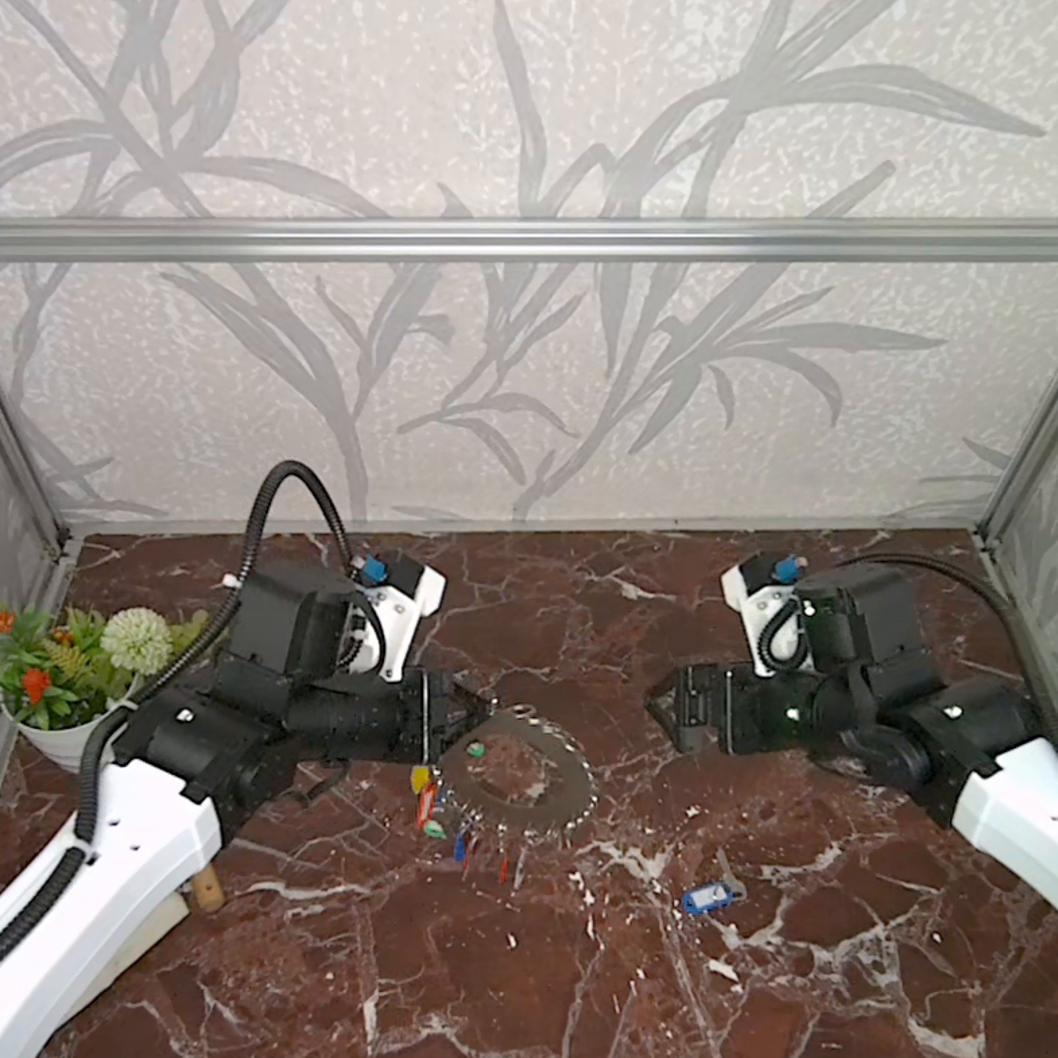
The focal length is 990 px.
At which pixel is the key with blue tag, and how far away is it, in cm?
(717, 895), 92.7 cm
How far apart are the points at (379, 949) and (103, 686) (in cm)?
36.2
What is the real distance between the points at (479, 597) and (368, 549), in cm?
16.0
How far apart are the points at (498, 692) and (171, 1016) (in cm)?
45.1
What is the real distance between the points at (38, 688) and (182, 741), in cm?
43.0
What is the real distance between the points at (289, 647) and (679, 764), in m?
0.568
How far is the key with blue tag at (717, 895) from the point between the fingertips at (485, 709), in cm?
33.6
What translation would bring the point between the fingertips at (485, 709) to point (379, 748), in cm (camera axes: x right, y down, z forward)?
-7.2, 1.8, -8.9
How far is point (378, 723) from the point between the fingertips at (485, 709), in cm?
12.2
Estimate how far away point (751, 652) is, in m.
0.721
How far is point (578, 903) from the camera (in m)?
0.930
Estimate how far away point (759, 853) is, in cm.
96.6
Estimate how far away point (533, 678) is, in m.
1.101
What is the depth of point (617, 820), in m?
0.984
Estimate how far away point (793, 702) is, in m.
0.686
